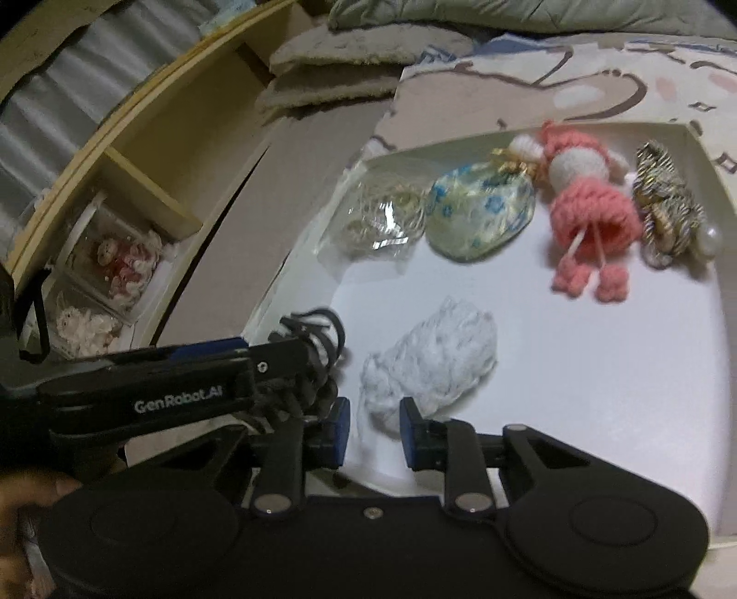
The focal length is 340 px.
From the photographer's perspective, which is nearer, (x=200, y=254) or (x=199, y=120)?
(x=200, y=254)

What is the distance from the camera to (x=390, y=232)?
27.4 centimetres

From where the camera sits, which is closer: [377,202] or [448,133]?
[377,202]

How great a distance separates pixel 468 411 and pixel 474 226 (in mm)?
126

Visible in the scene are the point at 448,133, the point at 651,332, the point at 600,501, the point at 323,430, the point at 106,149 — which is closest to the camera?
the point at 600,501

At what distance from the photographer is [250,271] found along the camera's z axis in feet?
1.411

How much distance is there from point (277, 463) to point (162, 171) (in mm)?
846

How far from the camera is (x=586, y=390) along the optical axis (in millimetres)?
157

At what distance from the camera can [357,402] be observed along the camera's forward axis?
0.751 ft

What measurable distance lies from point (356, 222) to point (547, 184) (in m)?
0.159

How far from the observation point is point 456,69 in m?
0.379

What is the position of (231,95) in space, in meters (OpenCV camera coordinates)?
(-0.422, -0.653, 0.779)

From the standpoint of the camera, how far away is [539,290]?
20.1 centimetres

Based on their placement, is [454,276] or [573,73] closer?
[454,276]

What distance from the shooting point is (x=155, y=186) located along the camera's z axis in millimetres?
469

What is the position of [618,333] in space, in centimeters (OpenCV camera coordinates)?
(13.7, 0.8, 15.9)

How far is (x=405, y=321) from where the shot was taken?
0.246 meters

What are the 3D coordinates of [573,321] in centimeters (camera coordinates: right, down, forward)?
(11.6, 0.1, 17.9)

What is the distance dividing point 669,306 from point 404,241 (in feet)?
0.670

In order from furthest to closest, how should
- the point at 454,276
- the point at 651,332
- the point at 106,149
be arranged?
the point at 106,149 > the point at 454,276 > the point at 651,332

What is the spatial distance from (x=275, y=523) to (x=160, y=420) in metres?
0.055

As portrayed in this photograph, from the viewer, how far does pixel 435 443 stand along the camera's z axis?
9.5 cm

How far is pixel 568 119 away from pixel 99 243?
76.6 cm
